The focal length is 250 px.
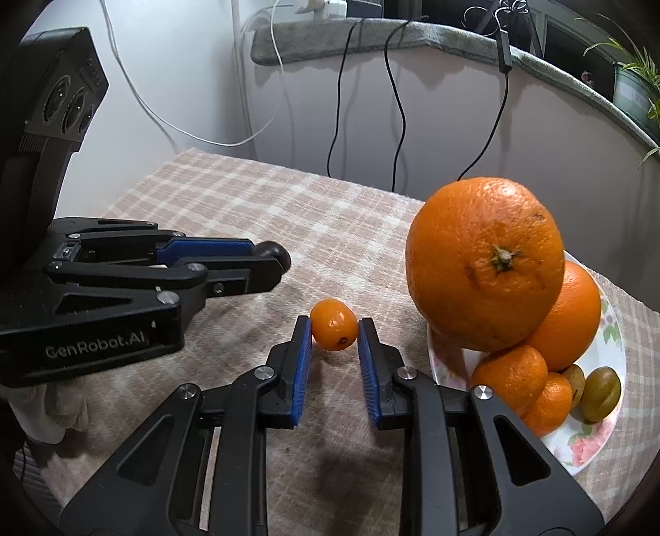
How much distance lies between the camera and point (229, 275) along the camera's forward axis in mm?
103

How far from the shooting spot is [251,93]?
410 mm

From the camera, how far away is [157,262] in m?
0.109

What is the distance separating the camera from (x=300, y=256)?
0.188m

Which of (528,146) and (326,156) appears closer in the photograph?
(528,146)

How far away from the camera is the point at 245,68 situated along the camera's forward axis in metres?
0.368

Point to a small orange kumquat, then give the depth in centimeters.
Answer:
[333,325], 11.5 centimeters

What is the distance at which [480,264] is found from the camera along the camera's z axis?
0.072m

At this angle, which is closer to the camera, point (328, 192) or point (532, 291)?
point (532, 291)

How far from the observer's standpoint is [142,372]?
120 millimetres

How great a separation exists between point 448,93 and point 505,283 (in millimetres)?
341

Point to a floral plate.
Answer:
(594, 450)

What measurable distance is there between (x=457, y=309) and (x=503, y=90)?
35.1 centimetres

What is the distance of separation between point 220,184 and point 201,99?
0.233m

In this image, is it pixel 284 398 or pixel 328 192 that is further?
pixel 328 192

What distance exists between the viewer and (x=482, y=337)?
77mm

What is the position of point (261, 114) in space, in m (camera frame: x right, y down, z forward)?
(-0.142, -0.296, 0.439)

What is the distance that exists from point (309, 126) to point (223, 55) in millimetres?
229

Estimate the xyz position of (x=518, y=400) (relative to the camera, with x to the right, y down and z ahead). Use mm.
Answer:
(74, 56, 69)
